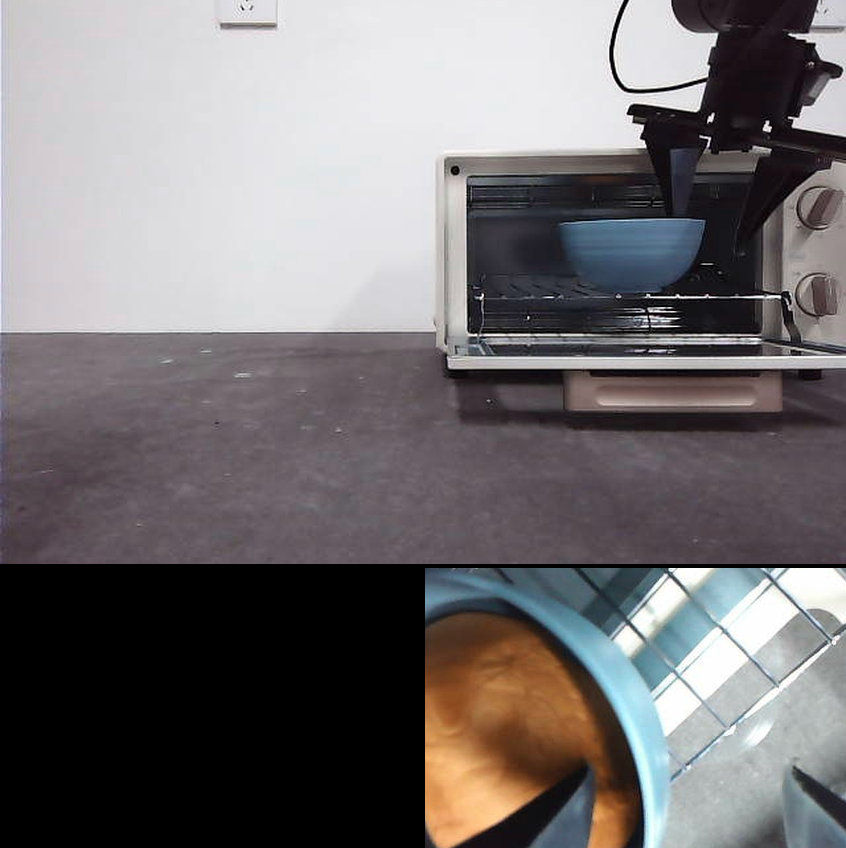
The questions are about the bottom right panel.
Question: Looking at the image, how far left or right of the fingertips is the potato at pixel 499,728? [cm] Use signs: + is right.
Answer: -5.1

